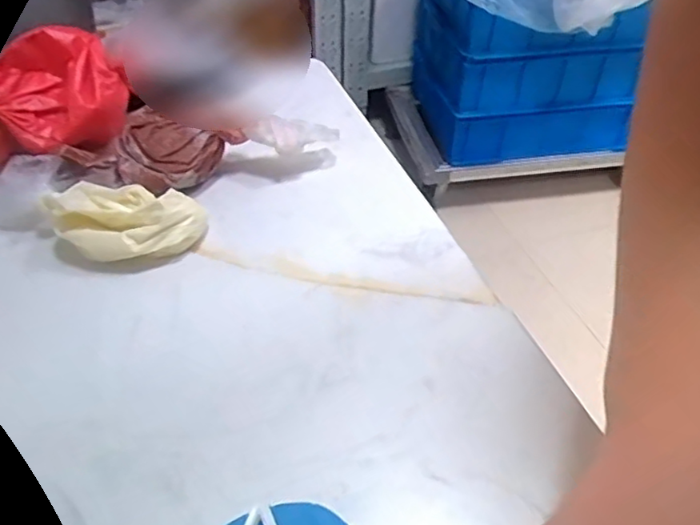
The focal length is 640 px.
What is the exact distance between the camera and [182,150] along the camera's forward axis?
16.90 inches

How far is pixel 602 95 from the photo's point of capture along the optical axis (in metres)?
1.661

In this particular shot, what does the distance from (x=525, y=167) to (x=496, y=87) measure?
0.298m

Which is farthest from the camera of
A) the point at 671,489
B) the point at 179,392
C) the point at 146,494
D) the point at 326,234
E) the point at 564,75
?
the point at 564,75

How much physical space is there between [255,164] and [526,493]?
305 millimetres

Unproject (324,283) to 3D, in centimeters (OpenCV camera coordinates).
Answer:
(-1.5, 1.3, 38.1)

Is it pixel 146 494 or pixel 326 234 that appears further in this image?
pixel 326 234

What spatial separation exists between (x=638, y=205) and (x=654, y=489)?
11.5 cm

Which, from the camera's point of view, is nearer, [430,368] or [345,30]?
[430,368]

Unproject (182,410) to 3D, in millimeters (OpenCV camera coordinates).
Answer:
(-83, 74, 317)

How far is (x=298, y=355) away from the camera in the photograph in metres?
0.341

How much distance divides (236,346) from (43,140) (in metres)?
0.222

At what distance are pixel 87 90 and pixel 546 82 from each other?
138.8cm

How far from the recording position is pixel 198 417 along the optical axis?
0.313m

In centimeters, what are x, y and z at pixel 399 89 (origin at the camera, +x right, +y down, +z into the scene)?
(15.9, -55.4, 203.4)

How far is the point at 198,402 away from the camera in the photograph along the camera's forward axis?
319 millimetres

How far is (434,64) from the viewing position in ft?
5.433

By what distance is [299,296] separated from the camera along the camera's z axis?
0.373 metres

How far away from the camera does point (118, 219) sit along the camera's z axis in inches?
14.92

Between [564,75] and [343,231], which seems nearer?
[343,231]

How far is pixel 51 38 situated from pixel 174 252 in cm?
19.2

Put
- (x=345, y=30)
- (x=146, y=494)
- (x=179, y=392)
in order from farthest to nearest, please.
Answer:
(x=345, y=30)
(x=179, y=392)
(x=146, y=494)

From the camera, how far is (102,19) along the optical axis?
1583 mm
